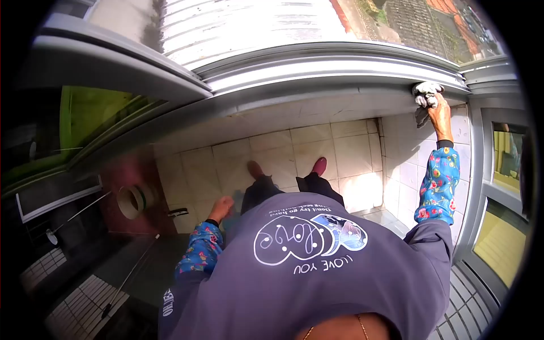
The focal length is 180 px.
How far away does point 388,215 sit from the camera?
98.2cm

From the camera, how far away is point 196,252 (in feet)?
1.17

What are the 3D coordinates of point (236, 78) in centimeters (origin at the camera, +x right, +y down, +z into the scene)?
(-6.2, -20.8, 33.4)

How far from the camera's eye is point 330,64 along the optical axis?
0.30m

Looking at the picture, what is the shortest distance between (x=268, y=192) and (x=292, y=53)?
88.3 centimetres

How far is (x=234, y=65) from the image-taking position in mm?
328

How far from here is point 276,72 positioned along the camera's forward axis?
31.9cm

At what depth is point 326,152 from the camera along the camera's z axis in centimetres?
114.3

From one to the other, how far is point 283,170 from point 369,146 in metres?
0.66

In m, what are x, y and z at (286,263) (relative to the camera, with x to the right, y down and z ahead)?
(0.025, 0.103, 0.184)

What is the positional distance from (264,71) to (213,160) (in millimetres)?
1024

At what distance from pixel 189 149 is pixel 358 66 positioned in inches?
48.90

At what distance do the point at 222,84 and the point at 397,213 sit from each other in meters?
1.24

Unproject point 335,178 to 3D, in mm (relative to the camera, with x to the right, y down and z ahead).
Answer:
(495, 24, 1171)

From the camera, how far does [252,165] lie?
1208 millimetres

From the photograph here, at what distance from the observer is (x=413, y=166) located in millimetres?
721

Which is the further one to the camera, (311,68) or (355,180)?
(355,180)

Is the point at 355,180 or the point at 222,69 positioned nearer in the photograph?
the point at 222,69

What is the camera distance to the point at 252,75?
1.075 ft

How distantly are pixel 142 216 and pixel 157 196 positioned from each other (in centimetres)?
23.5
